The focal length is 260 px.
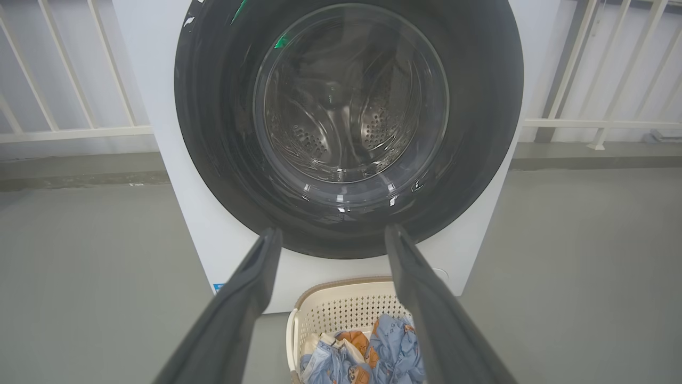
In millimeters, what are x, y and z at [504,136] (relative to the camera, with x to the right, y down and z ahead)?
(243, -73, 387)

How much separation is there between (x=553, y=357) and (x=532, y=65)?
56.5 cm

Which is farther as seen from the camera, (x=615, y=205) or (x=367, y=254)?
(x=615, y=205)

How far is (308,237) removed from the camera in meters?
0.46

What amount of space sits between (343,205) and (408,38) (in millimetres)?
278

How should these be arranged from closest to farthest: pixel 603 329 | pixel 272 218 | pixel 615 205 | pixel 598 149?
pixel 272 218
pixel 603 329
pixel 615 205
pixel 598 149

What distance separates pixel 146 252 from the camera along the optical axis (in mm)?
784

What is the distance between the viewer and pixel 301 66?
391mm

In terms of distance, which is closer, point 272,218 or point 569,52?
point 272,218

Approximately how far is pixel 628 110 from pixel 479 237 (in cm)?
136.3

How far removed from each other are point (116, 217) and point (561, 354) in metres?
1.35

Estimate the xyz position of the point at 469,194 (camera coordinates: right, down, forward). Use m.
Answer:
(0.210, 0.013, 0.429)

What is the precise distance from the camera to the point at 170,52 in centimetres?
33.1

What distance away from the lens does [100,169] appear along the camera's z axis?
1.08m

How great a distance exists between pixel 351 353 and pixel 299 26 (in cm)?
53.5

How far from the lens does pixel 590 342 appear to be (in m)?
0.54

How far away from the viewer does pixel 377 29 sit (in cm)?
36.1

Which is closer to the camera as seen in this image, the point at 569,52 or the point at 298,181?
the point at 298,181

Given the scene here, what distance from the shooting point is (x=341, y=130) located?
46.0cm

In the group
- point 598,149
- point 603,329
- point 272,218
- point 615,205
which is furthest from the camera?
point 598,149

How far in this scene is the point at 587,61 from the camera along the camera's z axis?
3.722 ft

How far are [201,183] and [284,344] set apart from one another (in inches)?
14.76

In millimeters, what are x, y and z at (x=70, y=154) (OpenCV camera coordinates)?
(-1209, -145, 1154)
